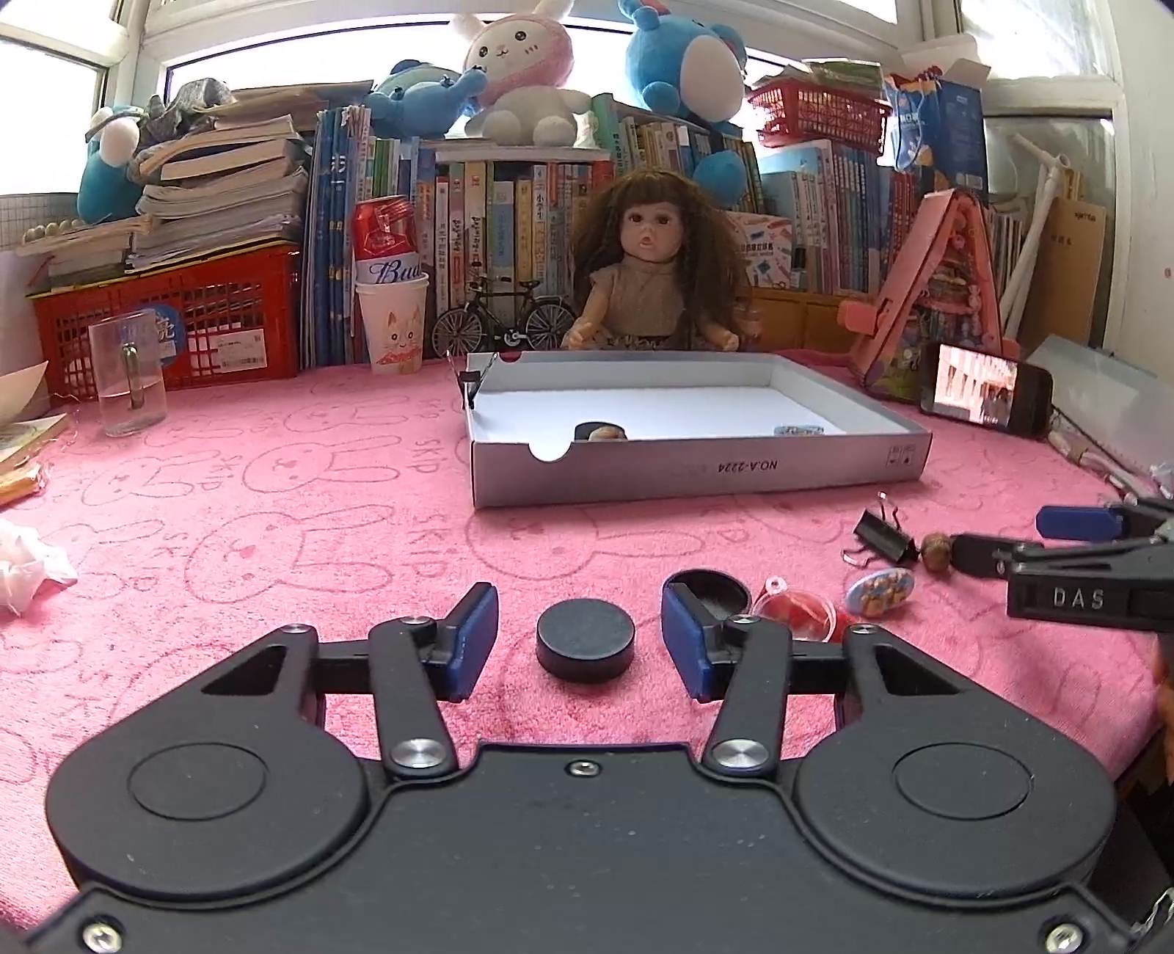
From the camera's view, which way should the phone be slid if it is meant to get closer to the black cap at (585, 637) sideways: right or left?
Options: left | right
left
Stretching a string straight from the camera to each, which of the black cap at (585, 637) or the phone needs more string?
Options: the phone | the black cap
the phone
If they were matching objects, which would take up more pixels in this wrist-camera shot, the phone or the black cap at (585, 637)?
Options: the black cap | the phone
the black cap
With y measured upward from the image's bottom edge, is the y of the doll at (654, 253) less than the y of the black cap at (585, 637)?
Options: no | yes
no
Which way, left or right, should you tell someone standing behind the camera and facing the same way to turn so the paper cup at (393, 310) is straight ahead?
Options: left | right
left
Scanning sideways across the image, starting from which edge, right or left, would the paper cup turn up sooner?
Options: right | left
left
